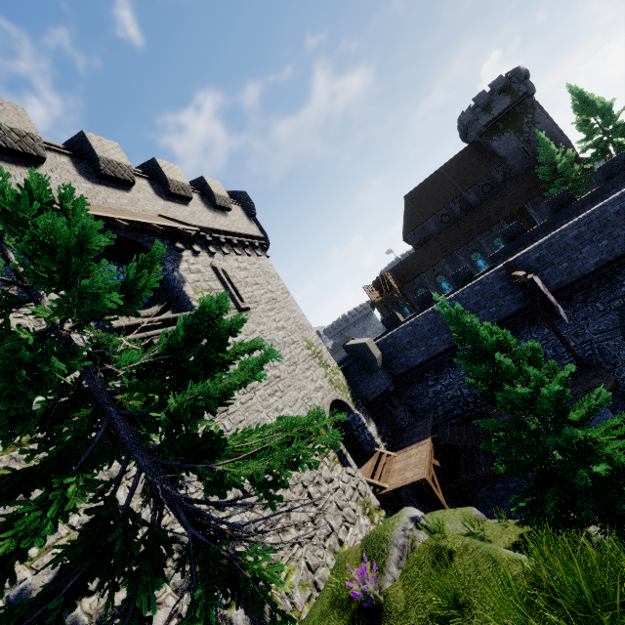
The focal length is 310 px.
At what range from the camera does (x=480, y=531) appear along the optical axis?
404 inches

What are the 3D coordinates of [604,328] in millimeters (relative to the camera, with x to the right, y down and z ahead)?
(15319, 847, 16422)

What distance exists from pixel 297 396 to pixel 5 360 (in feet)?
37.1

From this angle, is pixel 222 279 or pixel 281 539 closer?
pixel 281 539

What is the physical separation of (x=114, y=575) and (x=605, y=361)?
22.1m

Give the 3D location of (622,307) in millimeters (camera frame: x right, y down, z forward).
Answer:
(15828, -274, 15953)

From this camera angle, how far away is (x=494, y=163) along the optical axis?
40406 millimetres

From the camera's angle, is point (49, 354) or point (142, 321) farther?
point (142, 321)

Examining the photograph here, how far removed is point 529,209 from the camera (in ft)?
121

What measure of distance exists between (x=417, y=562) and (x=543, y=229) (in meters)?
20.8

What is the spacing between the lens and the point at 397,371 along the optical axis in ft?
67.3

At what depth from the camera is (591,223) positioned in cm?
1570

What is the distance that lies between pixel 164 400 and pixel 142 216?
9608mm

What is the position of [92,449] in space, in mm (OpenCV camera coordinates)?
(-2830, 1763, 4016)

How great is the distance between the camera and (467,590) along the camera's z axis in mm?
4957

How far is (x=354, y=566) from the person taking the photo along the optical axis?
6.27 meters

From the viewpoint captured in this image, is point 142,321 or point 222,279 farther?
point 222,279

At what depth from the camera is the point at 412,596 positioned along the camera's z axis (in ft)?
17.9

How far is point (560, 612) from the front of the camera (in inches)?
148

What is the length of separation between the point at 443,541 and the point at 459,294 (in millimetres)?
14842

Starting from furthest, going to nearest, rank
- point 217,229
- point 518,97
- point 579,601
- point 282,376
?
point 518,97, point 217,229, point 282,376, point 579,601

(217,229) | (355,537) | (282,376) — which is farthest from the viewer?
(217,229)

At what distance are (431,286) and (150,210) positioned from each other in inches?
1470
